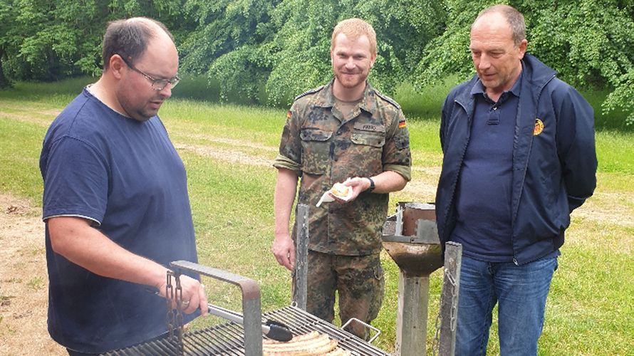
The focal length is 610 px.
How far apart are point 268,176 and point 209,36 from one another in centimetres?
1348

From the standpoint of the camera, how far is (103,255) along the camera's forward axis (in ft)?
6.39

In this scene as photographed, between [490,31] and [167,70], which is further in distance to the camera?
[490,31]

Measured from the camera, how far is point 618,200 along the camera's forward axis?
339 inches

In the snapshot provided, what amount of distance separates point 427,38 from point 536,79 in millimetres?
16120

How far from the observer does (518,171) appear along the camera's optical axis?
2699 mm

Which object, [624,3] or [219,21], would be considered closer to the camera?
[624,3]

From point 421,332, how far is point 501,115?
51.0 inches

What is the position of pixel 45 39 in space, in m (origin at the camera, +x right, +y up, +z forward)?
(-11.00, 5.61, 24.58)

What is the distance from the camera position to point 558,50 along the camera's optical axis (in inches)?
586

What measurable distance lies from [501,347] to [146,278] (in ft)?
5.98

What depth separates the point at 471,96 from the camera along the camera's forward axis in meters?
2.88

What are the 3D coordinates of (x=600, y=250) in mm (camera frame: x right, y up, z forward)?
(3023, -779, 6484)

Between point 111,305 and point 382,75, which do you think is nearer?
point 111,305

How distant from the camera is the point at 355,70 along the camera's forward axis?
3.03m

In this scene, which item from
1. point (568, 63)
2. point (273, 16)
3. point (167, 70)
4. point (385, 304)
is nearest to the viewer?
point (167, 70)

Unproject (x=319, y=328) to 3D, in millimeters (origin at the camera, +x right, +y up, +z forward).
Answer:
(11, -663, 2672)

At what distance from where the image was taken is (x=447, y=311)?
227cm

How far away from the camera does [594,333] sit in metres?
4.65

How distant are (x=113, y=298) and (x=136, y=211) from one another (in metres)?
0.36

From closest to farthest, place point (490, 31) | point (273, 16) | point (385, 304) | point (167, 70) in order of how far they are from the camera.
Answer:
1. point (167, 70)
2. point (490, 31)
3. point (385, 304)
4. point (273, 16)

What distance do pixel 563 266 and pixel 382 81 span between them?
35.6 feet

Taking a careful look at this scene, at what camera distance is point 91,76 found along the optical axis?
30.2m
